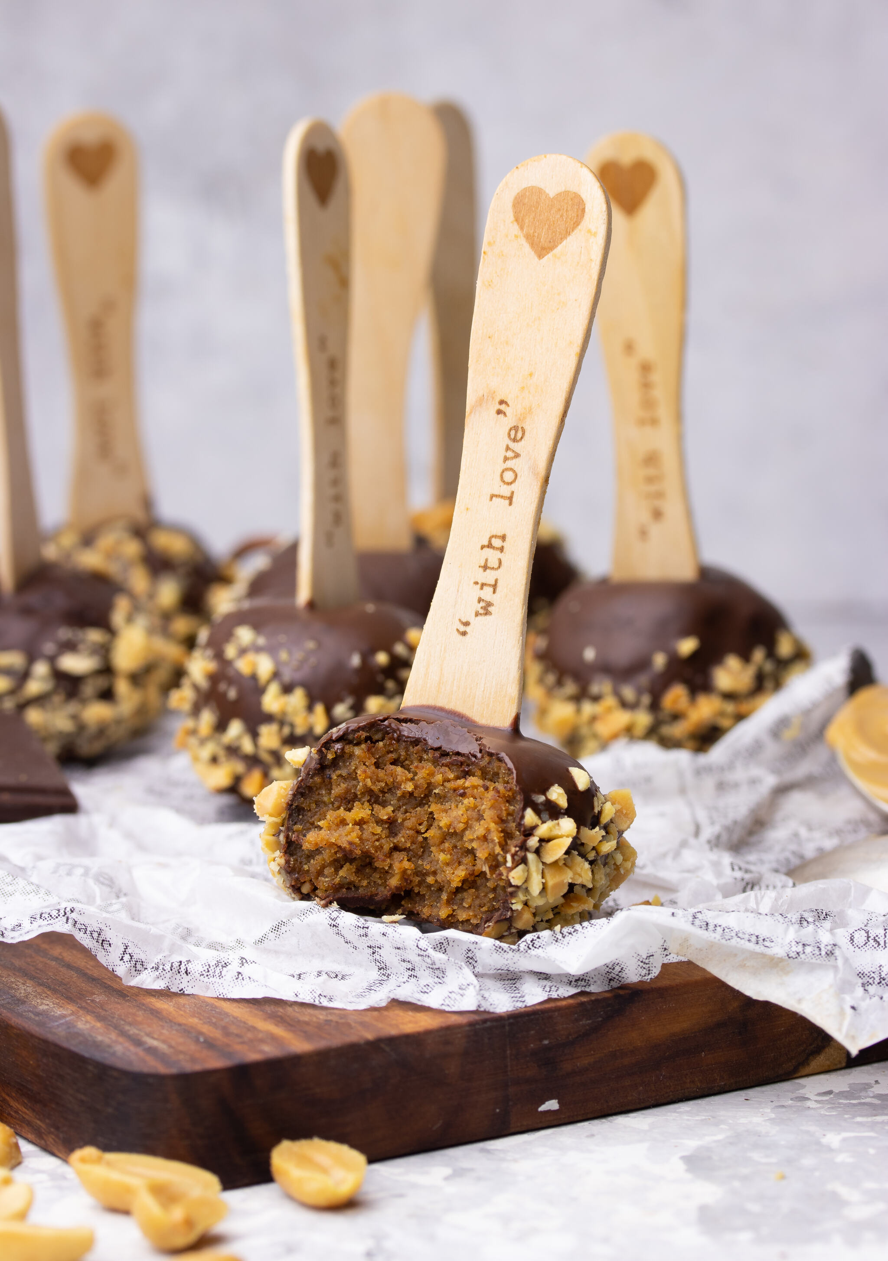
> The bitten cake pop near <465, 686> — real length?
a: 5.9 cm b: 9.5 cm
b
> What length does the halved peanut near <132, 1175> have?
1.6 cm
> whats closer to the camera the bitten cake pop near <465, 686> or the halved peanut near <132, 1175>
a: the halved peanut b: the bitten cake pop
a
